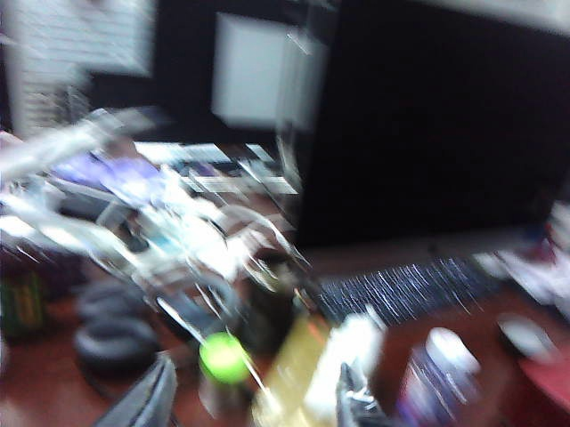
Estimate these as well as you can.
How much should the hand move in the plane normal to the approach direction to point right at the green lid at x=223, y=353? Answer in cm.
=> 7.7 to the left; 31.7 down
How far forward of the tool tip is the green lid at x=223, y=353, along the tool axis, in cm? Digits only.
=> 26.3
